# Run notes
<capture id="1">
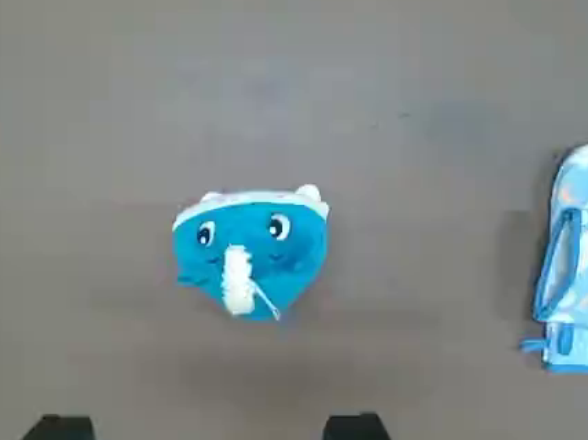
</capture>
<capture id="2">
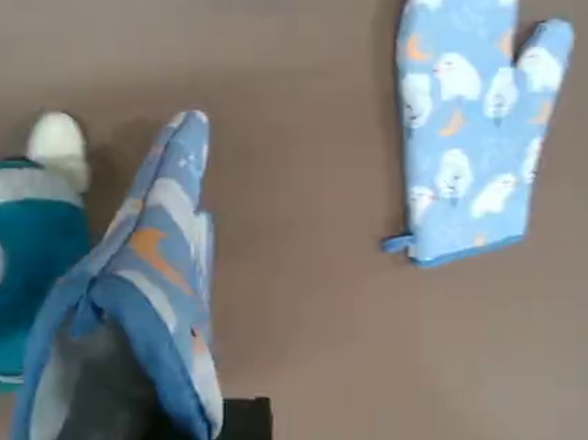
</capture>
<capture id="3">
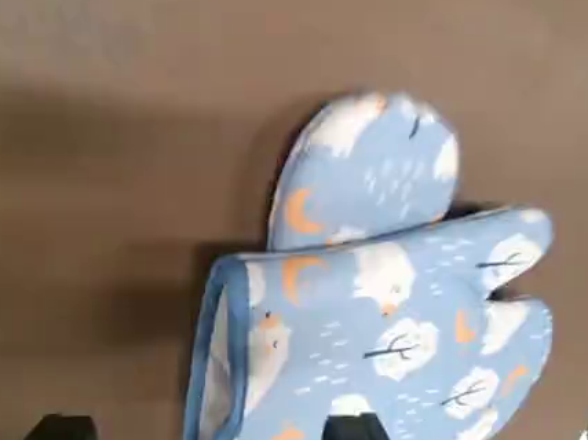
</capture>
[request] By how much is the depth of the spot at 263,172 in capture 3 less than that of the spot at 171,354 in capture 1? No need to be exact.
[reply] 35 cm
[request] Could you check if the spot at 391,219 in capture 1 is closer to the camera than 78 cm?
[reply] Yes
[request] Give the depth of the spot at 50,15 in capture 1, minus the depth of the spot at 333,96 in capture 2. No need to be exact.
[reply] 13 cm
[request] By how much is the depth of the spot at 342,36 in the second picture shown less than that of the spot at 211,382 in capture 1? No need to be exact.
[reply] 18 cm
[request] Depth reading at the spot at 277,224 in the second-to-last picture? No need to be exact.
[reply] ~47 cm
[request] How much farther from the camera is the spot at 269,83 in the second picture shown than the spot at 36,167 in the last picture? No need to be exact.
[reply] 21 cm
